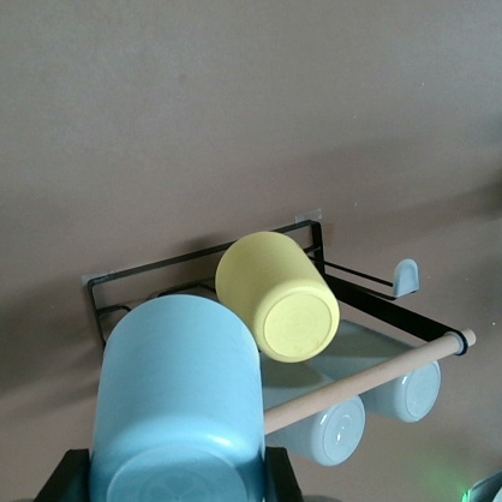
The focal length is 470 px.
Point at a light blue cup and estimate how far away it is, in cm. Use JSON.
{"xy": [177, 462], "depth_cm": 13.5}
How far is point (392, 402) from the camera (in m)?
0.349
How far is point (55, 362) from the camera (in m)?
0.399
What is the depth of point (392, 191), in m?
0.502
